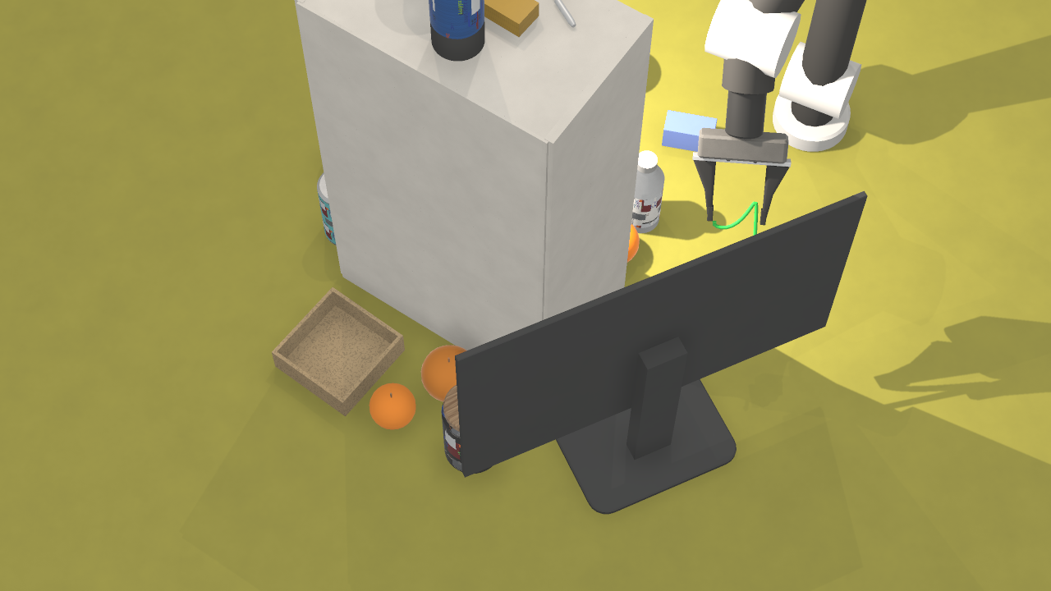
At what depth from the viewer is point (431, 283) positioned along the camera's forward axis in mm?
2383

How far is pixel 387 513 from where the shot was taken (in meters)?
2.374

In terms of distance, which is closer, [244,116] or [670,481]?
[670,481]

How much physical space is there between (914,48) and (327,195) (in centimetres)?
95.5

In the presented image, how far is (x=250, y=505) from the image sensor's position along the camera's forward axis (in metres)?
2.378

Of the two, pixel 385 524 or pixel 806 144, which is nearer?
pixel 385 524

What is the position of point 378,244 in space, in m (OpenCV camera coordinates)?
(-0.198, -0.069, 2.388)

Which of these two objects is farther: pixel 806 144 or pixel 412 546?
pixel 806 144

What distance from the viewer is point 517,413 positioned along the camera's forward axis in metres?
2.174

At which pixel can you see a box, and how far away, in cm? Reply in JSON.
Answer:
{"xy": [685, 130], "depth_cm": 262.7}

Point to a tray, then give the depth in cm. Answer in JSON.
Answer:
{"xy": [338, 351], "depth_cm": 248.9}

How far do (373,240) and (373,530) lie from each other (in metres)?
0.388

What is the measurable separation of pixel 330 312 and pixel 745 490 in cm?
63.3

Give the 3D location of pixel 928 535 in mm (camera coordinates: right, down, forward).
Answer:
(535, 319, 2362)

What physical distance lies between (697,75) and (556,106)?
32.74 inches

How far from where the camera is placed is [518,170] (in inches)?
78.74

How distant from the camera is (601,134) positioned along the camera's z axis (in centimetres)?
205.3

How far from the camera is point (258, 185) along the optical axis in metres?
2.626

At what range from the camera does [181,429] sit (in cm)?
243.2
